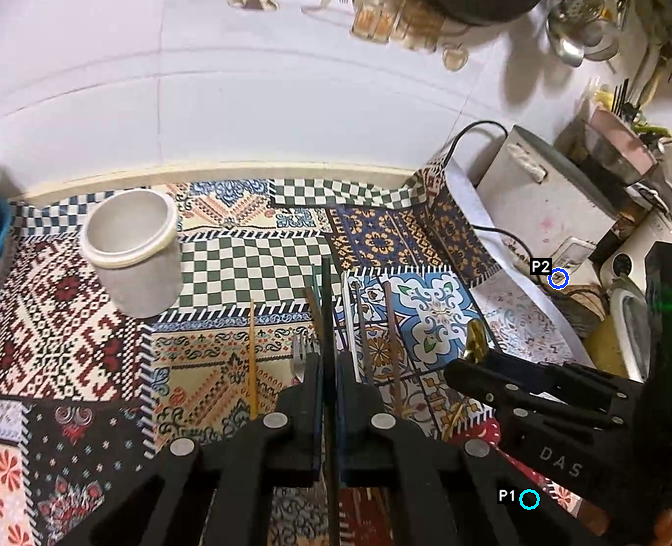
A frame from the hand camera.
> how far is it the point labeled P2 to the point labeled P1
51.0 centimetres
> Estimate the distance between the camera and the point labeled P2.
42.0 centimetres
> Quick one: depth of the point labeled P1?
4.3 centimetres
